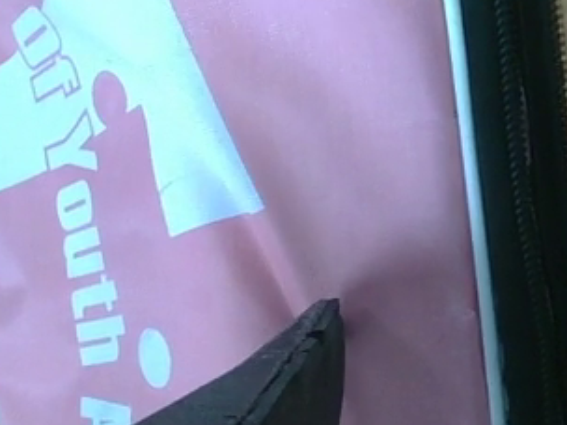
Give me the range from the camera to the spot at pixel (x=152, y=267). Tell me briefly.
7.7 in.
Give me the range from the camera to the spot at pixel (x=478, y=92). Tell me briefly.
5.7 in.
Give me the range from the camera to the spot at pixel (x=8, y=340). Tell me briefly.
9.1 in.
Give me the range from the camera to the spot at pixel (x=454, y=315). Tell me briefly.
6.1 in.
